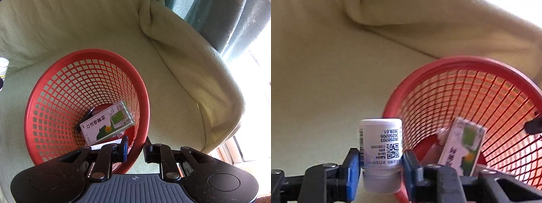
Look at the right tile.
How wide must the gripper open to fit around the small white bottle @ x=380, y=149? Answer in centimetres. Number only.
2.1
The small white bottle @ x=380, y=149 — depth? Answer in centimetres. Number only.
13.5
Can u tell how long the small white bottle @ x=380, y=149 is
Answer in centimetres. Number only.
4.2
